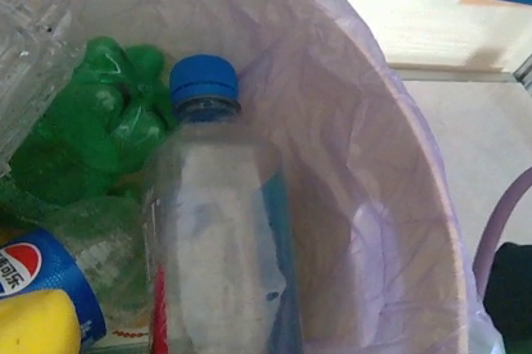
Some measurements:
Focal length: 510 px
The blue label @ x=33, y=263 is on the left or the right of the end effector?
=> Left.
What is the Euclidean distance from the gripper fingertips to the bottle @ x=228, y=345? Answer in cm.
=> Something like 8.7 centimeters.
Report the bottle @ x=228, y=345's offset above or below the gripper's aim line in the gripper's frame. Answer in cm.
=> In the end effector's frame, the vertical correction needed to align with the bottle @ x=228, y=345 is 6.5 centimeters down.
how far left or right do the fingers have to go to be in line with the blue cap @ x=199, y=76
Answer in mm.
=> Probably 54 millimeters to the left.
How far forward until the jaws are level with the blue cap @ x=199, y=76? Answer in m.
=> That'd be 0.137 meters.
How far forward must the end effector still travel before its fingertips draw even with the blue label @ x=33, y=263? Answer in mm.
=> Looks like 86 millimeters.
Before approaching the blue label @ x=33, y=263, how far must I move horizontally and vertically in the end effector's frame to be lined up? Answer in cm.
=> Go 11.6 centimeters to the left and 6.4 centimeters down.
